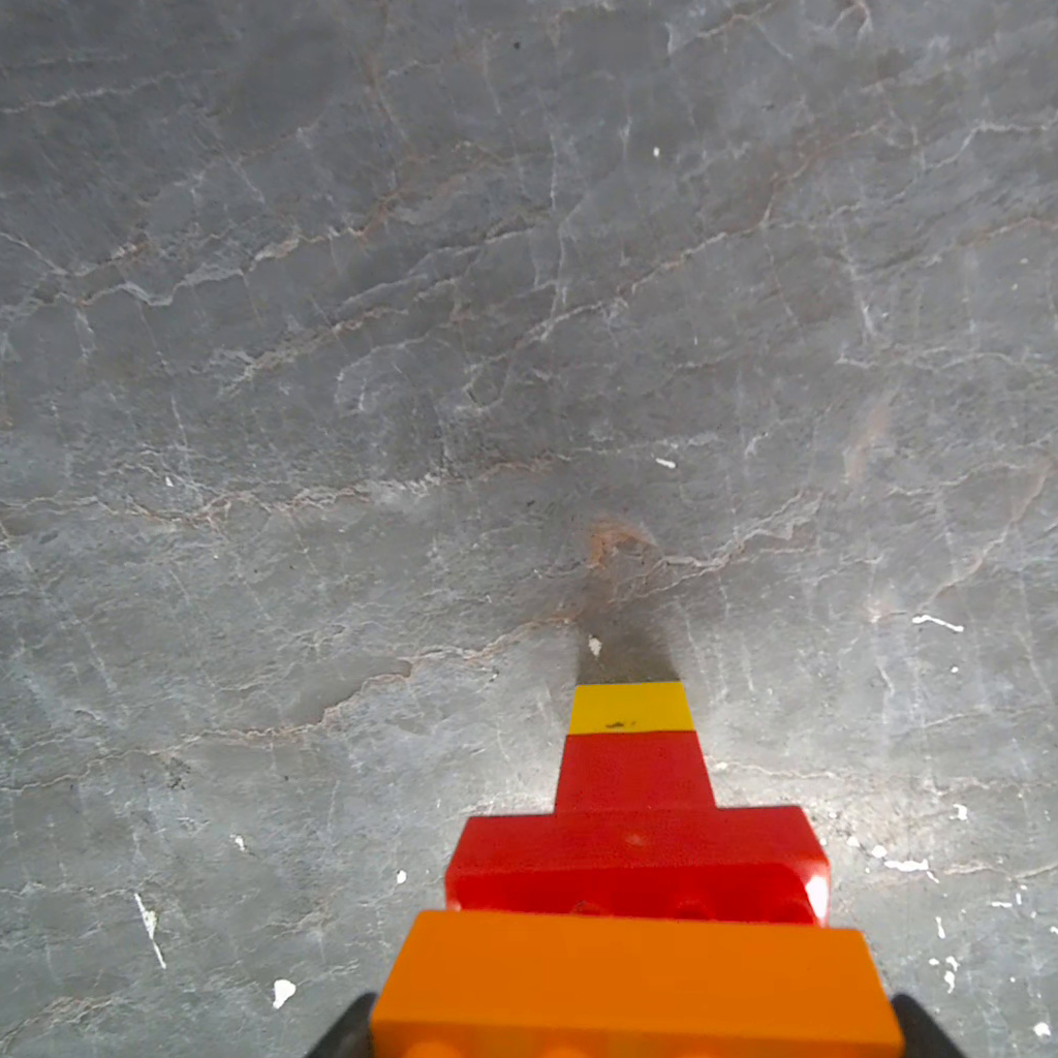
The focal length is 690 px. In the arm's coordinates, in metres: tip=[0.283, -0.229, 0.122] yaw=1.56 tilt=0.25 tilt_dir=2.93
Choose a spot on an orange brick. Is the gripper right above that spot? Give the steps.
Orange brick: pixel (633, 967)
Spot straight below the gripper: (635, 1019)
Gap right in the picture ≈ 0.000 m
Gap up in the picture ≈ 0.012 m
Picture right, in the arm's axes = (cos(yaw), sin(yaw)) = (cos(1.56), sin(1.56)) = (0.011, 1.000)
Picture up, in the arm's axes = (-sin(yaw), cos(yaw)) = (-1.000, 0.011)
Move = gap right * picture right + gap up * picture up = 0.000 * (0.011, 1.000) + 0.012 * (-1.000, 0.011) = (-0.012, 0.000) m
New position = tip + move = (0.283, -0.229) + (-0.012, 0.000) = (0.271, -0.229) m
Length of the move = sqrt((-0.012)^2 + 0.000^2) = 0.012 m
Lined up (within 0.02 m)? 0.012 < 0.02, so yes
